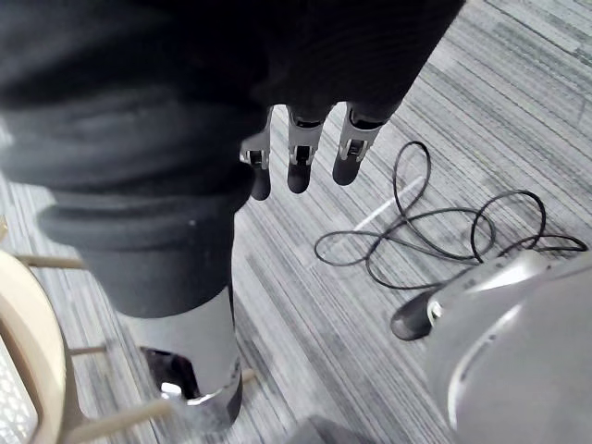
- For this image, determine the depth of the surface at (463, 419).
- about 11.9 cm
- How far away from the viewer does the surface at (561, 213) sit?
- about 47.6 cm
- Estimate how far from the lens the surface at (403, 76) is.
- about 8.2 cm
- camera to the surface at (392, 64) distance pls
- about 7.5 cm
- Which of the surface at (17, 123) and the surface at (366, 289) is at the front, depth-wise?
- the surface at (17, 123)
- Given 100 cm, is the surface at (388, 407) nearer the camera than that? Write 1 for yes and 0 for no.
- 1
